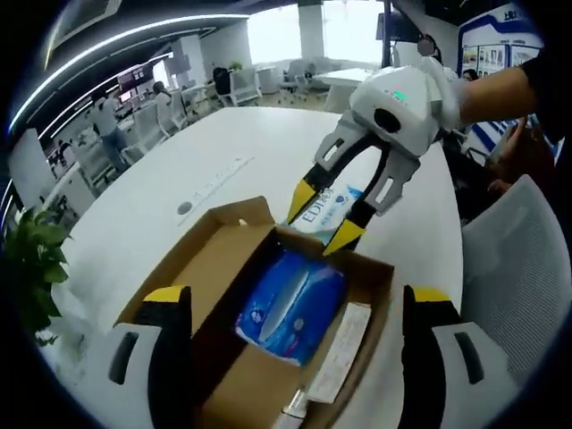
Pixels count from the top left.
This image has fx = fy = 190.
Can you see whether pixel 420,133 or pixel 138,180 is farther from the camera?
Pixel 138,180 sits farther back.
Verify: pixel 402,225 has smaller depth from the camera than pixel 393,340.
No
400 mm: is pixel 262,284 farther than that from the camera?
No
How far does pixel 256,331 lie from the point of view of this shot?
Somewhere near 174 mm.
